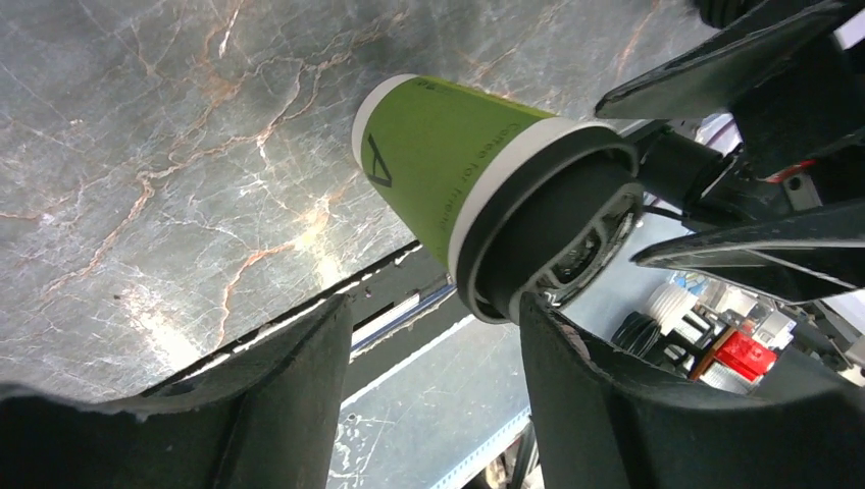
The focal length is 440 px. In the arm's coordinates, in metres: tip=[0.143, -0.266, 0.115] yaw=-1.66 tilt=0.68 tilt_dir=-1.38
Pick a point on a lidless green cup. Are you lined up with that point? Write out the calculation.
Lidless green cup: at (458, 150)
Spot straight below the gripper: (295, 168)
Offset right in the picture ≈ 0.034 m
Offset up in the picture ≈ 0.033 m
Picture right, in the arm's axes = (cos(yaw), sin(yaw)) = (cos(-1.66), sin(-1.66)) = (-0.089, -0.996)
Picture up, in the arm's axes = (-sin(yaw), cos(yaw)) = (0.996, -0.089)
Move = offset right · picture right + offset up · picture up = 0.034 · (-0.089, -0.996) + 0.033 · (0.996, -0.089) = (0.030, -0.037) m
Goal = tip + move = (0.143, -0.266) + (0.030, -0.037) = (0.173, -0.303) m
Length of the move = √(0.030² + (-0.037)²) = 0.048 m
Lined up (within 0.02 m)? 0.048 ≥ 0.02, so no
